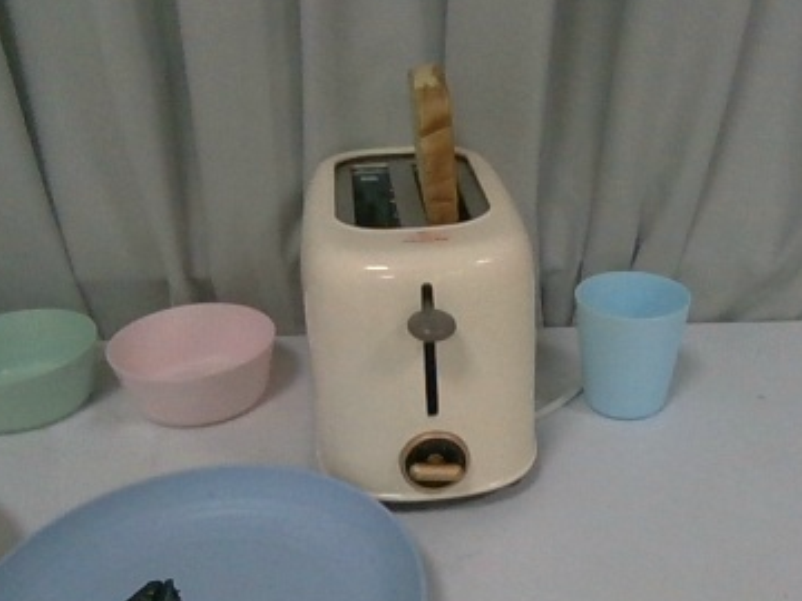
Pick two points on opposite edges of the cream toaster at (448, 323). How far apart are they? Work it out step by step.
Real span ≈ 12.6 cm
Opposite edges: (306, 325), (534, 322)
Span in pixels = sqrt((534 - 306)^2 + (325 - 322)^2) = 228 px
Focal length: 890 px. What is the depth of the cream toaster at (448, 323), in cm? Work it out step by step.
Distance from the camera = focal length * real span / span in pixels = 890 * 12.6 / 228 = 49.2 cm
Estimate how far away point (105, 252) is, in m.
0.675
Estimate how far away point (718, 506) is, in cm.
53.2
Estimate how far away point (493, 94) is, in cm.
59.9
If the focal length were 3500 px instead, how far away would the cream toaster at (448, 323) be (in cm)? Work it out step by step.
Distance from the camera = focal length * real span / span in pixels = 3500 * 12.6 / 228 = 193.4 cm
